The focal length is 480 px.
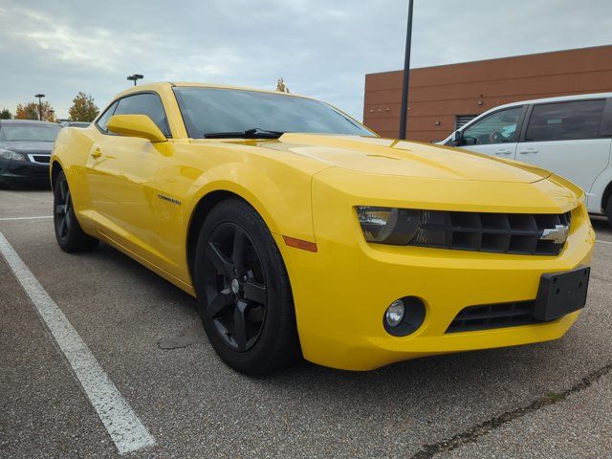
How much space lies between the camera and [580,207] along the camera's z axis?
7.09ft

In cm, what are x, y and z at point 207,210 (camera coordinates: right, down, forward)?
(-47, -9, 225)

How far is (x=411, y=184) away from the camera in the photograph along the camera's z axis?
165 cm

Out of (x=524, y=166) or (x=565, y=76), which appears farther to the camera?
(x=565, y=76)

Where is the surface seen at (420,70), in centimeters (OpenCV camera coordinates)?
(573, -799, 2400)

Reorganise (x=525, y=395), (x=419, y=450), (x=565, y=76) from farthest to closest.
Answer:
(x=565, y=76) → (x=525, y=395) → (x=419, y=450)

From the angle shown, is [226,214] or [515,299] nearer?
[515,299]

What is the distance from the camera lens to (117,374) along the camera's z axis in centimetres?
202

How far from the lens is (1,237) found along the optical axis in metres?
4.67

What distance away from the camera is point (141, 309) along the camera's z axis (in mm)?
2795

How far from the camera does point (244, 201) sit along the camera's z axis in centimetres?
195

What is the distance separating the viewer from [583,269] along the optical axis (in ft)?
6.02

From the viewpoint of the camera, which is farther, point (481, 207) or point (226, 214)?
point (226, 214)

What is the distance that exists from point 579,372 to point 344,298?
1.25 m

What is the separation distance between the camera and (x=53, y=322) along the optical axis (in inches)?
101

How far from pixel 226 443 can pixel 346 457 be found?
0.40 m

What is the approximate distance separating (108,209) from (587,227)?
2.80 metres

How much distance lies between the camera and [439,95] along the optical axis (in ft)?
76.7

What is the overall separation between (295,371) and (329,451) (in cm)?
54

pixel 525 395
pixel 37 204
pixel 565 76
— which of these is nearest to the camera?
pixel 525 395

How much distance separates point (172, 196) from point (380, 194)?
1193 mm

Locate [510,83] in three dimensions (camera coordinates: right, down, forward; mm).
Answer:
(8980, -6414, 21047)

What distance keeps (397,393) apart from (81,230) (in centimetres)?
305
